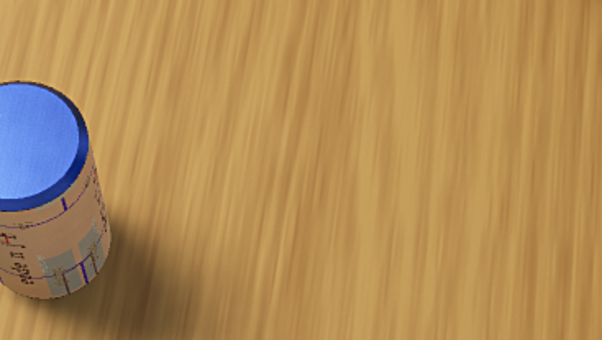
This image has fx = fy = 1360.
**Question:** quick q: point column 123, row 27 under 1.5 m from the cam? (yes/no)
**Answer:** Yes

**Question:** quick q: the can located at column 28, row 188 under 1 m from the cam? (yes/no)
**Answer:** Yes

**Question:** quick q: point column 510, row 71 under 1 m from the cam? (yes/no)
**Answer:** Yes

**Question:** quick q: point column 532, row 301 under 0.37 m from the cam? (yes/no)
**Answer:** No

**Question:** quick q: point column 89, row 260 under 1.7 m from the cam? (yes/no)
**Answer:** Yes

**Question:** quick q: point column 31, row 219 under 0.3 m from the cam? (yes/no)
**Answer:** No

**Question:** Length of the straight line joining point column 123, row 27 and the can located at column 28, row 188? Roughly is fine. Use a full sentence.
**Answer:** The straight-line distance between point column 123, row 27 and the can located at column 28, row 188 is 0.20 m.

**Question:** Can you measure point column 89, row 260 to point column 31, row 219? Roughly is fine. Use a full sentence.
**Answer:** The 3D distance between point column 89, row 260 and point column 31, row 219 comes to 0.08 m.

